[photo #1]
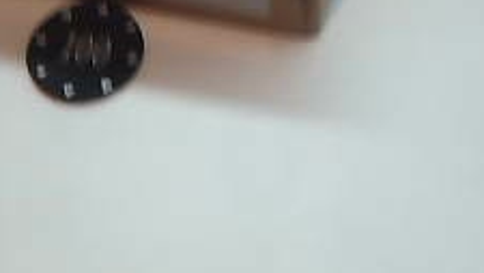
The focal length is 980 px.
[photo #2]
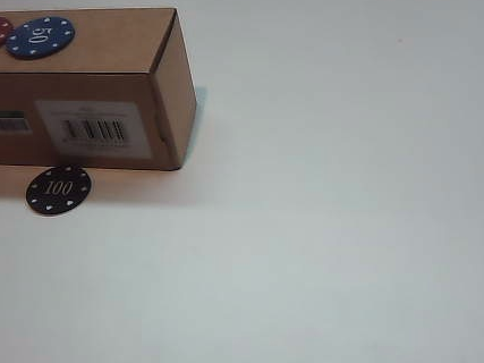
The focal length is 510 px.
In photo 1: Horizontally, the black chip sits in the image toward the left.
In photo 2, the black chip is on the left.
